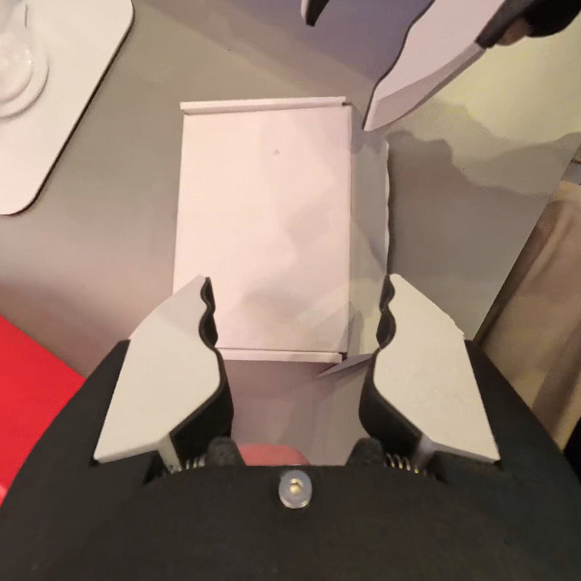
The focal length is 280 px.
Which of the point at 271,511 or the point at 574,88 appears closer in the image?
the point at 271,511

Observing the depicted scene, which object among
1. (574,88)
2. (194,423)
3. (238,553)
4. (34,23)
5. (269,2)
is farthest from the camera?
(34,23)

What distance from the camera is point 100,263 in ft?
0.778

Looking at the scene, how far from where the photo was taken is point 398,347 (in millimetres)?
82

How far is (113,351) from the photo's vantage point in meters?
0.084

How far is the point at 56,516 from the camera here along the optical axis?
0.049 metres

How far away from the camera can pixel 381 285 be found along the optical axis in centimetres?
19.6

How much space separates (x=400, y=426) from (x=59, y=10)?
41.7cm

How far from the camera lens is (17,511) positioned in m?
0.050

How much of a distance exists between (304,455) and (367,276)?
0.138m

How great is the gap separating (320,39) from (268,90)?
0.059 metres

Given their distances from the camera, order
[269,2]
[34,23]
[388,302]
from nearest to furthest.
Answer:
[388,302]
[269,2]
[34,23]

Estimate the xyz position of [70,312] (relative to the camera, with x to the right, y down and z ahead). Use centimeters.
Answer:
(-18.2, 1.9, 23.6)

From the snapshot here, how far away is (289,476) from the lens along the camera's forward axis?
0.165 feet

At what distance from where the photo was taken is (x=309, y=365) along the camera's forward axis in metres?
0.206

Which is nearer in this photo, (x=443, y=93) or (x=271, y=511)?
(x=271, y=511)

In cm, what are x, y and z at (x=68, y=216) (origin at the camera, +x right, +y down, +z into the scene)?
(-18.9, -6.2, 24.5)

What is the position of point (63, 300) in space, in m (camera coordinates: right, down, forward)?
(-0.189, 0.009, 0.238)

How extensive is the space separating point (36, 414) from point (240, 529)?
0.185 metres

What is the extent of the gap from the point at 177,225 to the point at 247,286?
5.9 cm

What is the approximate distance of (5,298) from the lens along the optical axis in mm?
246
